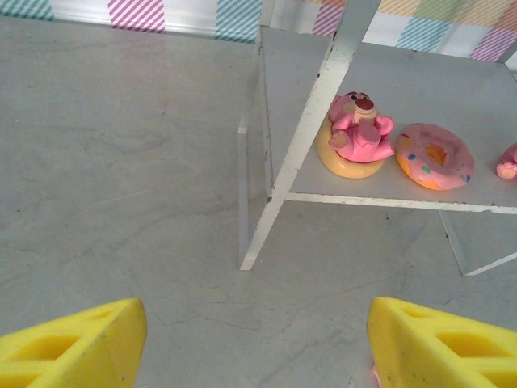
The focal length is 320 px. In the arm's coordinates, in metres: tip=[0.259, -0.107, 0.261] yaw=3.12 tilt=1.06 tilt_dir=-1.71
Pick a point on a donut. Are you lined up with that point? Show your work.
Donut: pixel (435, 158)
Where the gripper would land if lowered vertically: (203, 379)
Gap right in the image: about 0.155 m
Gap up in the image: about 0.136 m
Image right, in the arm's axes = (cos(yaw), sin(yaw)) = (cos(3.12), sin(3.12)) = (-1.000, 0.022)
Image up, in the arm's axes = (-sin(yaw), cos(yaw)) = (-0.022, -1.000)
Move = gap right * image right + gap up * image up = 0.155 * (-1.000, 0.022) + 0.136 * (-0.022, -1.000) = (-0.158, -0.133) m
New position = tip + move = (0.259, -0.107) + (-0.158, -0.133) = (0.101, -0.240) m
Length of the move = sqrt((-0.158)^2 + (-0.133)^2) = 0.207 m
Lined up (within 0.02 m)? 0.207 >= 0.02, so no
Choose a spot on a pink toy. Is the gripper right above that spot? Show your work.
Pink toy: pixel (359, 139)
Where the gripper would land if lowered vertically: (203, 379)
Gap right in the image: about 0.081 m
Gap up in the image: about 0.127 m
Image right, in the arm's axes = (cos(yaw), sin(yaw)) = (cos(3.12), sin(3.12)) = (-1.000, 0.022)
Image up, in the arm's axes = (-sin(yaw), cos(yaw)) = (-0.022, -1.000)
Move = gap right * image right + gap up * image up = 0.081 * (-1.000, 0.022) + 0.127 * (-0.022, -1.000) = (-0.084, -0.125) m
New position = tip + move = (0.259, -0.107) + (-0.084, -0.125) = (0.175, -0.232) m
Length of the move = sqrt((-0.084)^2 + (-0.125)^2) = 0.151 m
Lined up (within 0.02 m)? 0.151 >= 0.02, so no
